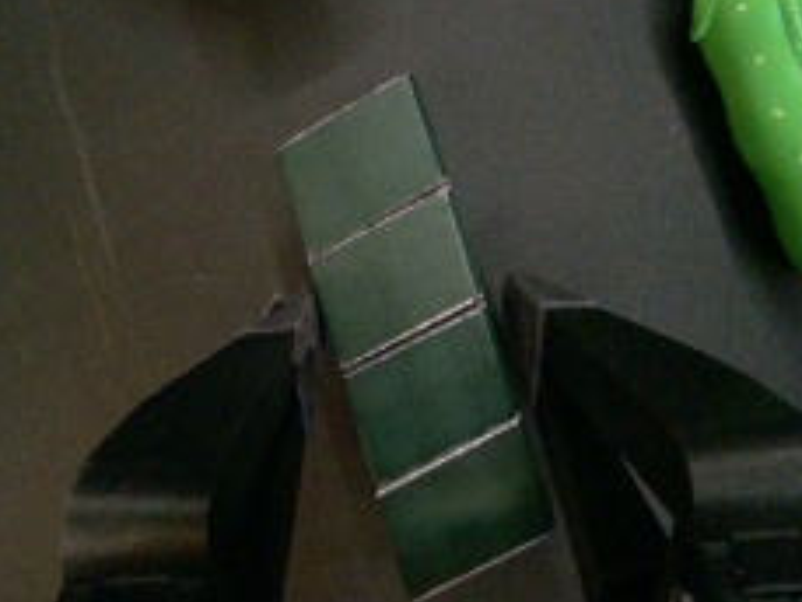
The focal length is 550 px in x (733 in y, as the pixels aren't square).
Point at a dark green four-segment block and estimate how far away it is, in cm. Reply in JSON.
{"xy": [376, 176], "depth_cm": 12.8}
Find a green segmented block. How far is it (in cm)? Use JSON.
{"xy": [411, 341], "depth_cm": 12.4}
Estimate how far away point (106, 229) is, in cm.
17.1
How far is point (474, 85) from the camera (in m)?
0.166
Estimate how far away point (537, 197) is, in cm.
16.1
